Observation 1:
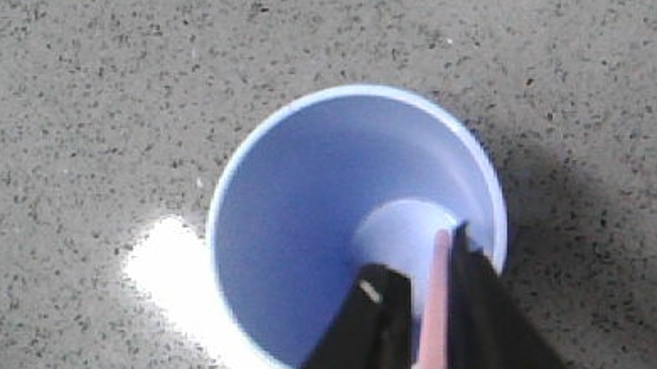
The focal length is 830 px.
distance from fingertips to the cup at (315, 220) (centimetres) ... 16.5
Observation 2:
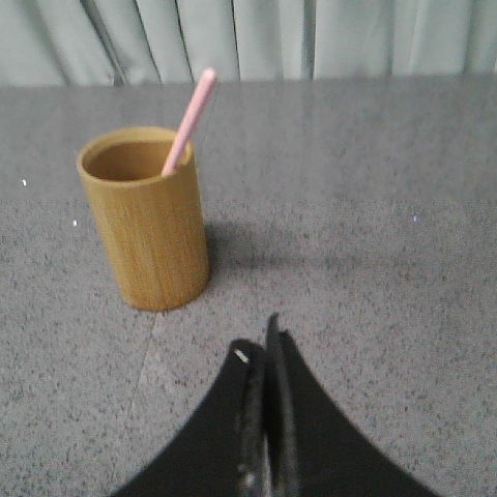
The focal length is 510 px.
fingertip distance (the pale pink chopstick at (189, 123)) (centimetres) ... 22.1
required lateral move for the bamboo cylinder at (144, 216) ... left
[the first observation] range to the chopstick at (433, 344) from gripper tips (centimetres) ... 1.2
